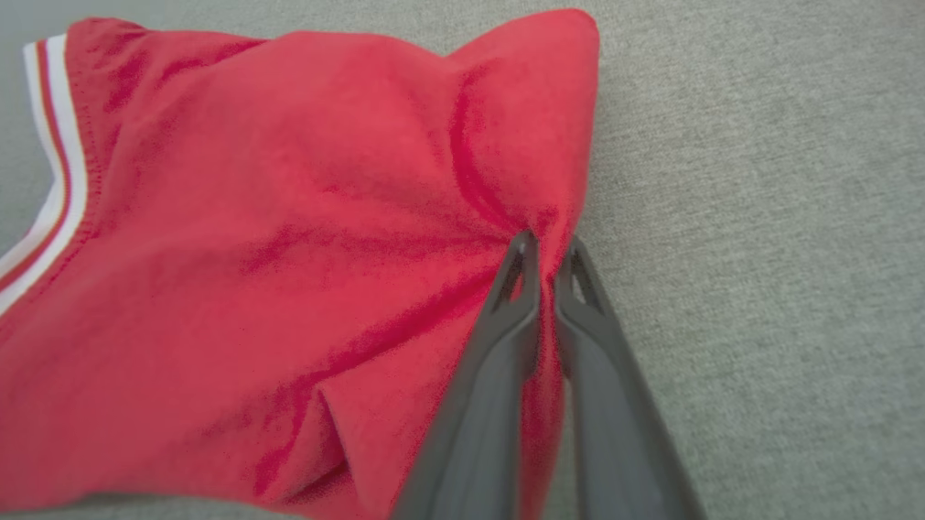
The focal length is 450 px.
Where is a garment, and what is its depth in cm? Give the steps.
Pixel: (266, 229)
Edges: (251, 504), (281, 37)
Span in pixels = √((281 - 251)² + (504 - 37)²) = 468 px
Real span ≈ 13.3 cm
Distance = focal length × real span / span in pixels = 450 × 13.3 / 468 = 12.8 cm
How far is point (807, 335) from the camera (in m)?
0.107
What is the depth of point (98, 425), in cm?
11.5
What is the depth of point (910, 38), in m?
0.149
